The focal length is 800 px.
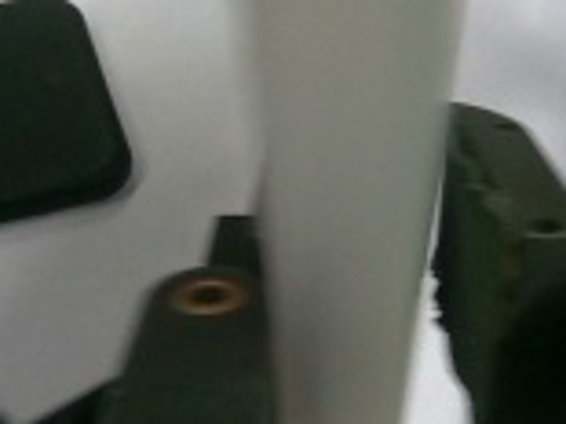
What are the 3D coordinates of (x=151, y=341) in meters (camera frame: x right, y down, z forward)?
(-0.012, 0.011, 0.072)

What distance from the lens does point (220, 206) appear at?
233 mm

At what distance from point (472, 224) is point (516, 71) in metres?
0.210

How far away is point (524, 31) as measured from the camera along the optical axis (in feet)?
0.968

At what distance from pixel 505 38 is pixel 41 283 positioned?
7.35 inches

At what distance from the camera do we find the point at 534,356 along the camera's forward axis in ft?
0.263

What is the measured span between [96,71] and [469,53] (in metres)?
0.132

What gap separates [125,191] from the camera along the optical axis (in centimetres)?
23.1

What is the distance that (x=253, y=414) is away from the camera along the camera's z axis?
0.206 ft

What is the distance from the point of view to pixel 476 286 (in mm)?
86

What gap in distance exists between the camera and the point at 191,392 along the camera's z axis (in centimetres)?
6.5

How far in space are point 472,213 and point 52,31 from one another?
0.191 m

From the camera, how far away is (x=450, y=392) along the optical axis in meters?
0.210

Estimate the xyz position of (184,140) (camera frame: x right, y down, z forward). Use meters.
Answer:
(-0.030, -0.022, 0.244)

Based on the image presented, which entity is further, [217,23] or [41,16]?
[217,23]

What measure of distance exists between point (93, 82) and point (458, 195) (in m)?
0.168

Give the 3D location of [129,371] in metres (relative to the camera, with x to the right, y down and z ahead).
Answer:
(-0.013, 0.013, 0.068)

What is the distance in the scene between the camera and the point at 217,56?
0.265 m

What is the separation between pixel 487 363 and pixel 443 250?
0.022 m
